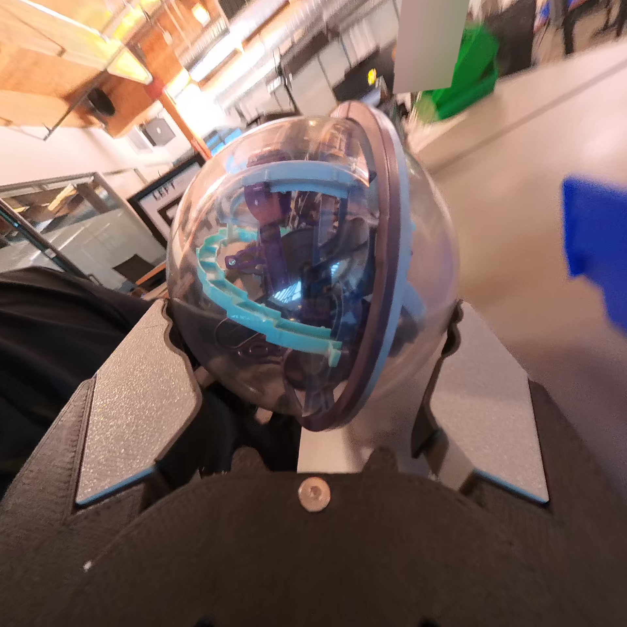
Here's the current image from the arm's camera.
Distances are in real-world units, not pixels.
| the spot at 66,70 to the spot at 342,277 straight line | 593.0 centimetres |
| viewer distance to the spot at 143,29 | 313.4 centimetres |
| estimated depth of the spot at 42,132 | 364.0 centimetres |
| the spot at 342,277 range from camera | 9.1 centimetres |
| the spot at 66,70 depth value | 361.9 centimetres |
| estimated depth of the spot at 250,276 | 9.9 centimetres |
| sensor-to-spot at 425,103 distance | 101.6 centimetres |
